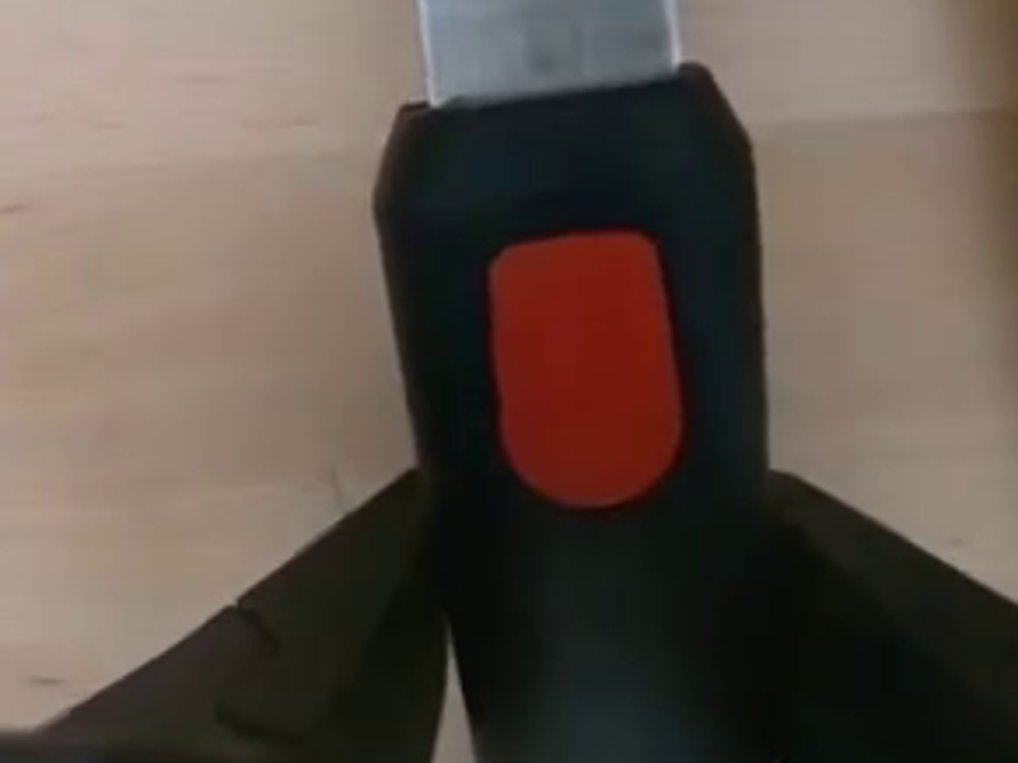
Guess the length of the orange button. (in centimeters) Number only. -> 2.0
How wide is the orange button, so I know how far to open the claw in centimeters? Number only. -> 1.2
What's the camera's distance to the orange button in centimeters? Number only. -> 7.7
